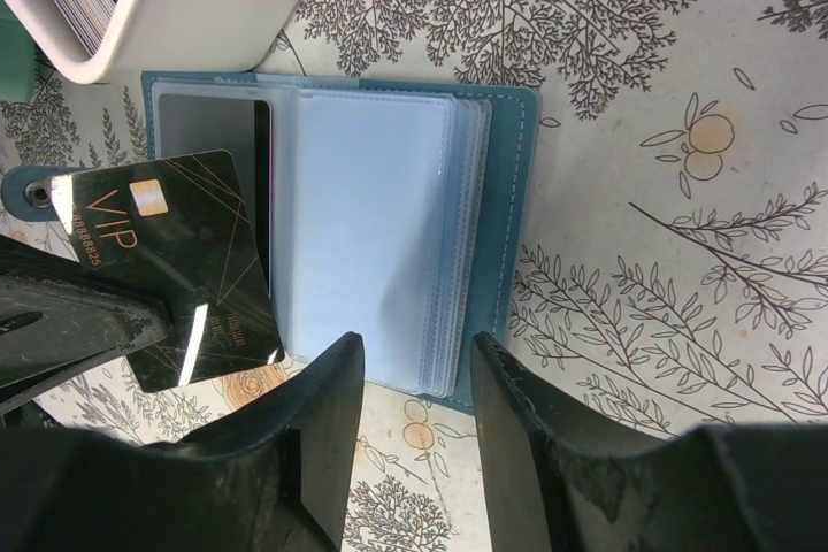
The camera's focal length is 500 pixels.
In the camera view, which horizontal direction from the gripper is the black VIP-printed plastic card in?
left
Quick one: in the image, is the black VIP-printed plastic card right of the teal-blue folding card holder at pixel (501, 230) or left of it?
left
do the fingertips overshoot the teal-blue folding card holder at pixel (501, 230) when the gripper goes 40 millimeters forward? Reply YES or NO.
YES
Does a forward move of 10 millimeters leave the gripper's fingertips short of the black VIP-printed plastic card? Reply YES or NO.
YES
